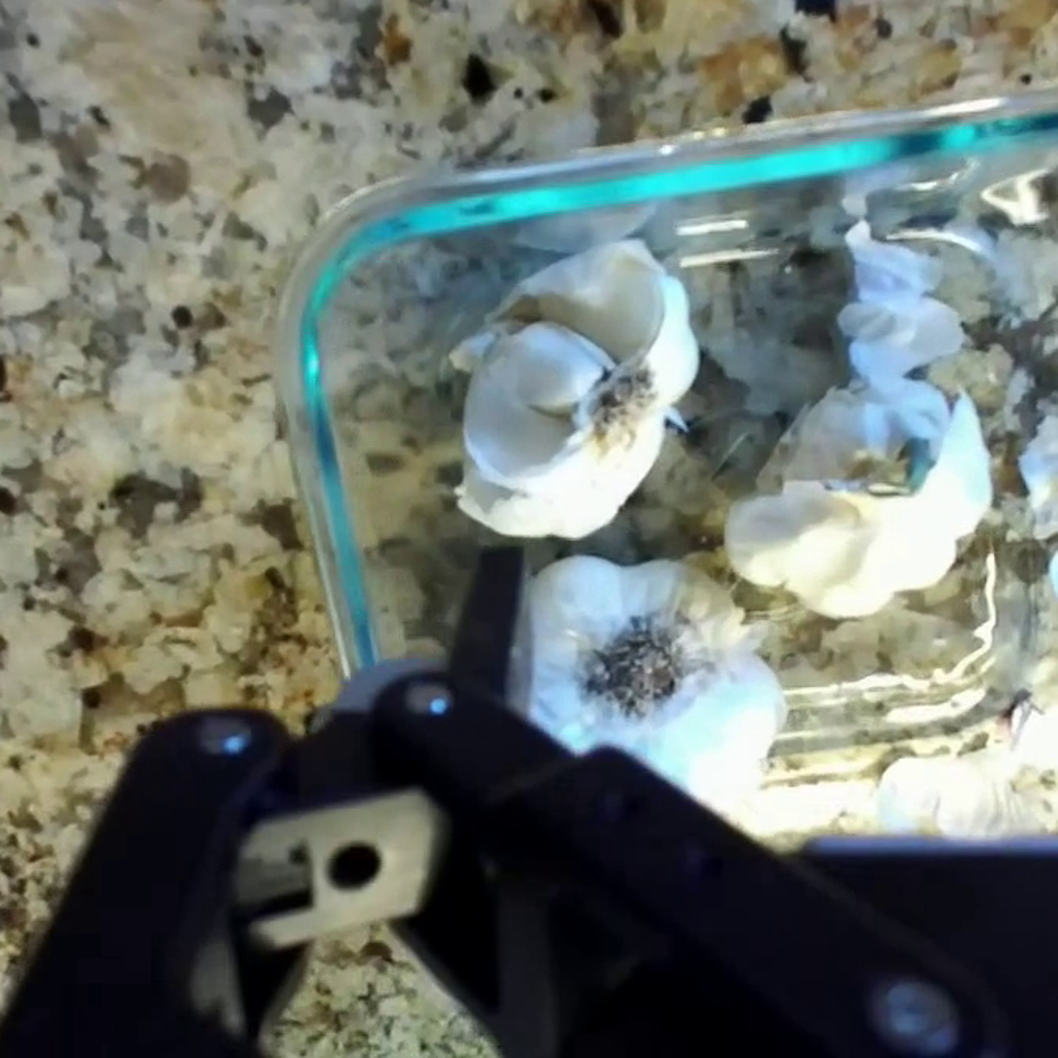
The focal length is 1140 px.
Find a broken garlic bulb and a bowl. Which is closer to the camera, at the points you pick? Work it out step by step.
Broken garlic bulb: pixel (580, 359), depth ~ 21.7 cm
Bowl: pixel (1043, 206), depth ~ 24.3 cm
Comparison: 21.7 < 24.3
Answer: broken garlic bulb
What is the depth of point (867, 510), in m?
0.21
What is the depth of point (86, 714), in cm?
27.8
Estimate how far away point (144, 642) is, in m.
0.27
